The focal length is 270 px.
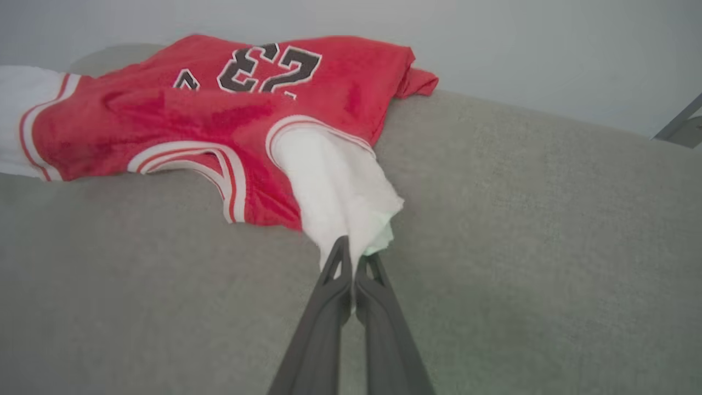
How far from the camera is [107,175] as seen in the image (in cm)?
26.5

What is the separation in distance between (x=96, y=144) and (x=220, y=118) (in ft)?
0.39

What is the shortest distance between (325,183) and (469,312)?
127mm

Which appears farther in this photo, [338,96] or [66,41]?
[66,41]

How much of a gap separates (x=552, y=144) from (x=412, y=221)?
0.513 feet

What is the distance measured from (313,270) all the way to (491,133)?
8.00 inches

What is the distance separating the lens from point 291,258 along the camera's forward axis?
202 millimetres

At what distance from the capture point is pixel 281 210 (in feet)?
0.69

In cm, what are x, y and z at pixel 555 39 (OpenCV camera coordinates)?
(25.6, -19.8, 32.9)

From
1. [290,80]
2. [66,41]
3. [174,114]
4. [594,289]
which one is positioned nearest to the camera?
[594,289]

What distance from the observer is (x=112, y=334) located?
19.4 centimetres

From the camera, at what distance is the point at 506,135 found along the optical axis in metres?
0.25

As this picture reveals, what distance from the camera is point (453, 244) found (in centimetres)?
19.5

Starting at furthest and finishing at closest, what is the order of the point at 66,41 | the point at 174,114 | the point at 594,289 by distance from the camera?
the point at 66,41
the point at 174,114
the point at 594,289

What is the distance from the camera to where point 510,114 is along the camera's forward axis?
26.9cm

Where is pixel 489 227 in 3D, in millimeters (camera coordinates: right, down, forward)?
(103, 23, 200)

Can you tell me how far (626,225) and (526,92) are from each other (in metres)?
0.28

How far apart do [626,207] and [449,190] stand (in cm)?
13.6

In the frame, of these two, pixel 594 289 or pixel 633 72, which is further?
pixel 633 72

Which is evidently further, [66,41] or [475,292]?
[66,41]

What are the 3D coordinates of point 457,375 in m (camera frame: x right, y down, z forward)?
(0.063, 0.105, 0.158)

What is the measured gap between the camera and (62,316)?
0.21 meters

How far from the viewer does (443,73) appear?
0.43m
